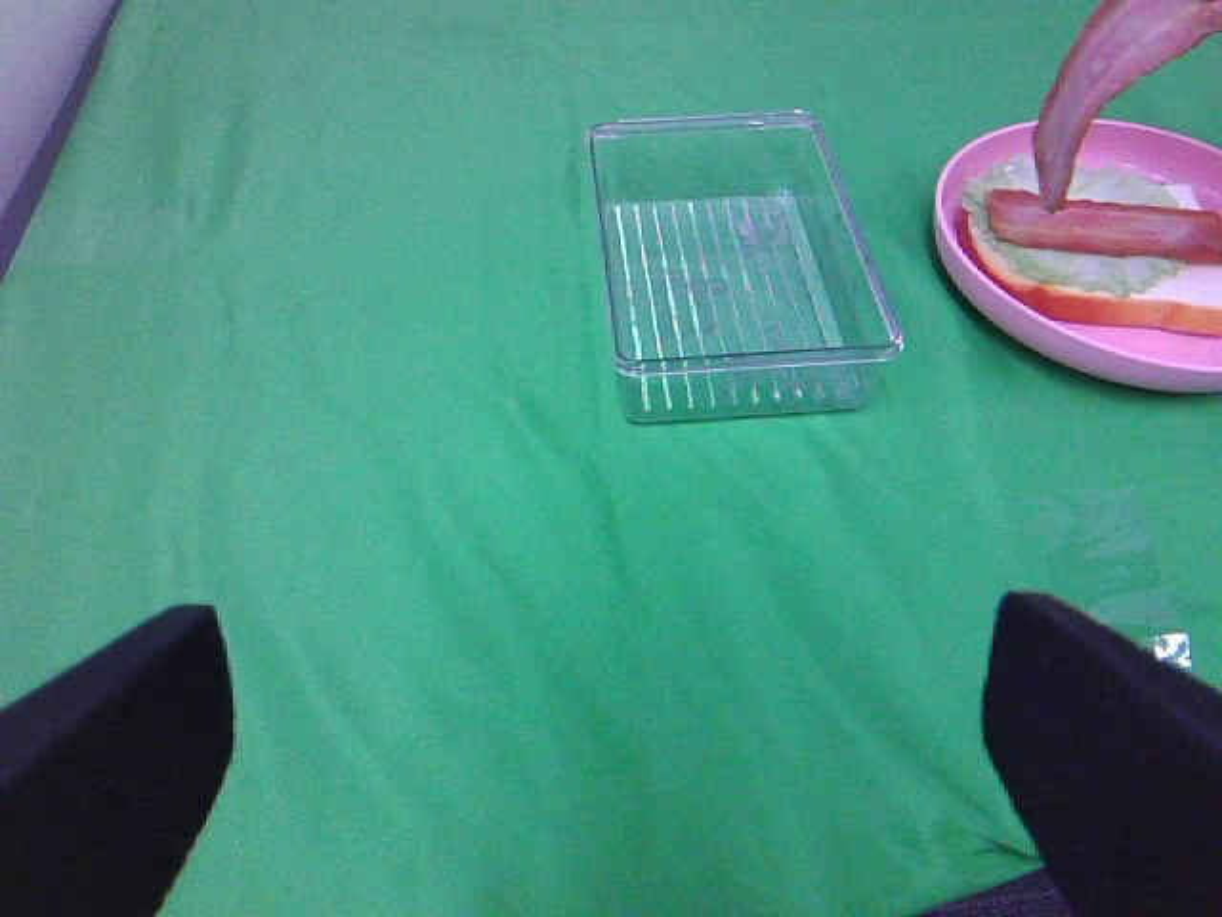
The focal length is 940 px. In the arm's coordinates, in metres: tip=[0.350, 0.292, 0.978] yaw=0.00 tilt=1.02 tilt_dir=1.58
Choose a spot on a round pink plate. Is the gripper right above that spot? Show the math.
Round pink plate: pixel (1148, 358)
Going straight down, the gripper lands: below the picture
Offset right in the picture ≈ 0.259 m
Offset up in the picture ≈ 0.251 m
Picture right, in the arm's axes = (cos(yaw), sin(yaw)) = (cos(0.00), sin(0.00)) = (1.000, 0.000)
Picture up, in the arm's axes = (-sin(yaw), cos(yaw)) = (0.000, 1.000)
Move = offset right × picture right + offset up × picture up = 0.259 × (1.000, 0.000) + 0.251 × (0.000, 1.000) = (0.259, 0.251) m
Target = tip + move = (0.350, 0.292) + (0.259, 0.251) = (0.609, 0.543) m
Length of the move = √(0.259² + 0.251²) = 0.361 m
Lined up (within 0.02 m)? 0.361 ≥ 0.02, so no
